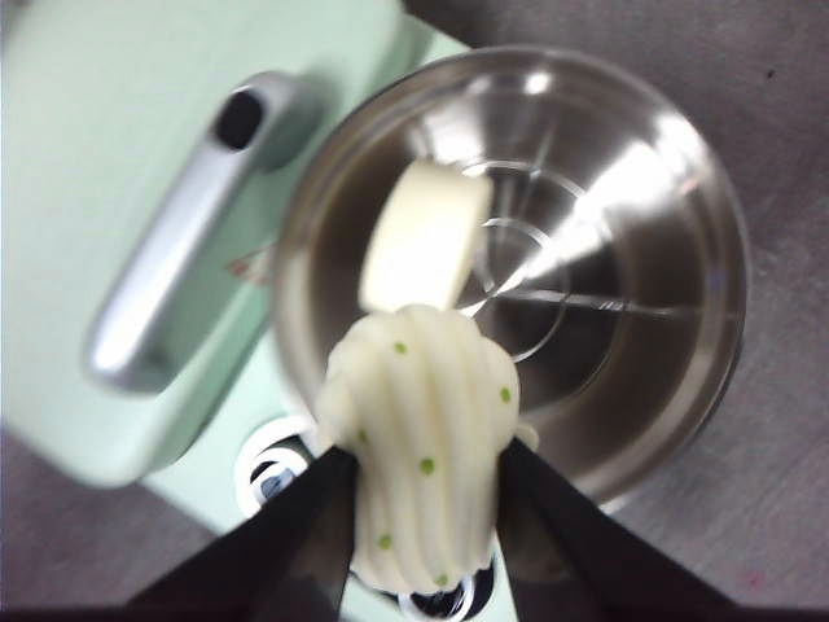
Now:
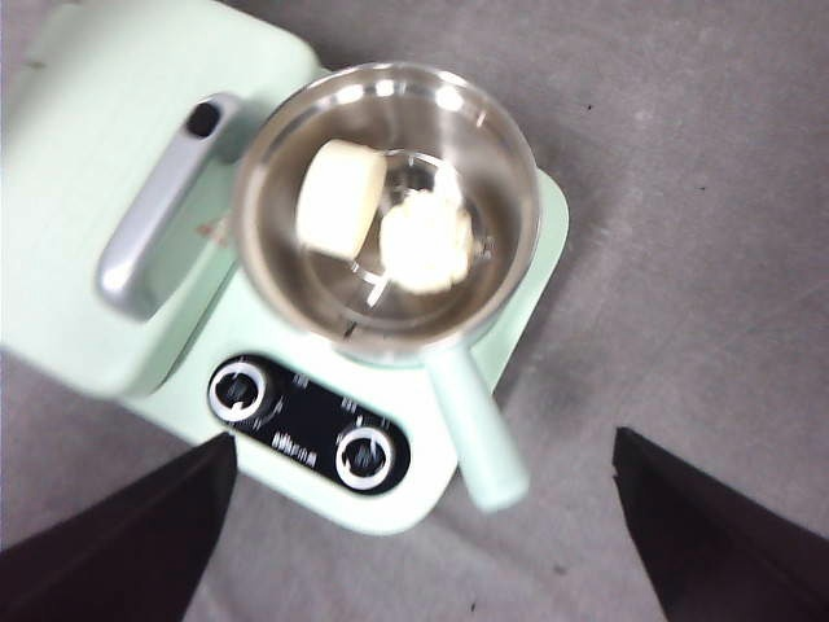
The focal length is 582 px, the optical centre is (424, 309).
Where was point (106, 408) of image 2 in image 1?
hidden
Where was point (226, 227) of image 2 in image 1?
[266, 262]
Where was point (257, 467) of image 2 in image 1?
hidden
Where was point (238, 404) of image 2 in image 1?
hidden
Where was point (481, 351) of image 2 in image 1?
hidden
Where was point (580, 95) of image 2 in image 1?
[759, 55]
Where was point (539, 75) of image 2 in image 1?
[703, 23]
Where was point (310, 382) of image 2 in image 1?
hidden
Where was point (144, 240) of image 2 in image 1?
[151, 303]
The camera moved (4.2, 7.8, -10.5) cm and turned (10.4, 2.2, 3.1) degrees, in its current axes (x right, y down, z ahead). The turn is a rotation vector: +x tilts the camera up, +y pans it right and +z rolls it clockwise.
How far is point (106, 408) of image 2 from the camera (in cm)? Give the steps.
In image 1: hidden, so can't triangulate
Depth by eye ≈ 41.9 cm
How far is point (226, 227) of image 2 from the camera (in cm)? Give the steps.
In image 1: (266, 262)
Lens distortion: small
Corrected for the turn = (266, 262) rotated by (-10.4, -2.2, -3.1) degrees = (242, 377)
Disparity in y = 377 - 227 = 150 px
Pixels from centre = 377 - 309 = 68 px
Depth = (focal length * move down - pixels from centre * move ahead) / disparity = (582 * 7.8 - 68 * (-10.5)) / 150 = (4539.6 - (-714)) / 150 = 5253.6 / 150 = 35.0 cm
